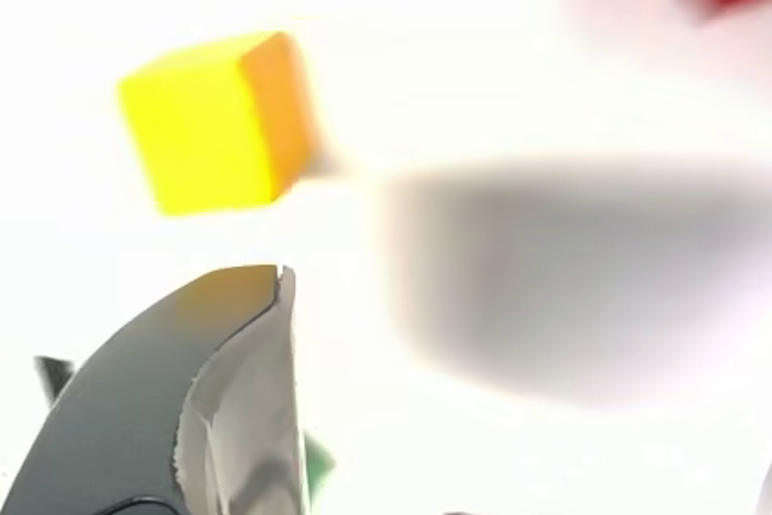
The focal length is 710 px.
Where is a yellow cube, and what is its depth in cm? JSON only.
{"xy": [216, 113], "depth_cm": 18.6}
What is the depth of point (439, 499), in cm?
29.7
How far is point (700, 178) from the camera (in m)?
0.197
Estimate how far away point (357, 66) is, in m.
0.208
